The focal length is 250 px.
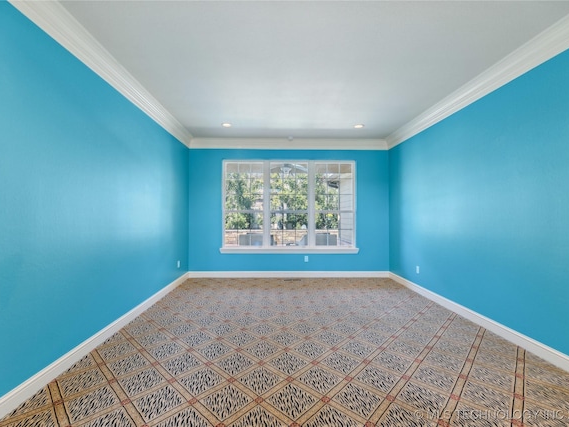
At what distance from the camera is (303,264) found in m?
5.08

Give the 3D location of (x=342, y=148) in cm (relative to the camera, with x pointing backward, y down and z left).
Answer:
(-511, -131, -116)

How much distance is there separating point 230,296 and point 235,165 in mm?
2597

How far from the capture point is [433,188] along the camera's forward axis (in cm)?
378

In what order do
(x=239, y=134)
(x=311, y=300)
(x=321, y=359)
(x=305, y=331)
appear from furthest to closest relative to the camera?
(x=239, y=134) → (x=311, y=300) → (x=305, y=331) → (x=321, y=359)

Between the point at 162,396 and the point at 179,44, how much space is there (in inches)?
110

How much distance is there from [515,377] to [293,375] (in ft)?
5.61

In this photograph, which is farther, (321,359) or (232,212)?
(232,212)

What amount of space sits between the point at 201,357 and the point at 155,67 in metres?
2.82

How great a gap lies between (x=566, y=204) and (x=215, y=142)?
4785 millimetres

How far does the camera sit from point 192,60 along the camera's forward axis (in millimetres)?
2402

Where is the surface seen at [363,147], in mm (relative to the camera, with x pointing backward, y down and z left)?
(-5127, -1329, -1579)

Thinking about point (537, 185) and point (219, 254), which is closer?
point (537, 185)

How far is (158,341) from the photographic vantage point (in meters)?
2.46

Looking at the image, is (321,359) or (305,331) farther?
(305,331)

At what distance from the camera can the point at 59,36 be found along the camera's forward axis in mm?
1875

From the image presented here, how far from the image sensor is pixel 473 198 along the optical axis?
3035mm

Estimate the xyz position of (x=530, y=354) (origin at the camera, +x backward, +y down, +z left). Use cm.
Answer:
(-234, 127, -220)

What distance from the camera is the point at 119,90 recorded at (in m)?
2.63

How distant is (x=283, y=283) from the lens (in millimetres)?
4623

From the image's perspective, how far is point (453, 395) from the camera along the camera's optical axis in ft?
5.87

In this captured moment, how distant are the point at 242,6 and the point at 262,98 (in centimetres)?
143

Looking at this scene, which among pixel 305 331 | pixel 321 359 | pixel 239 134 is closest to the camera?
pixel 321 359
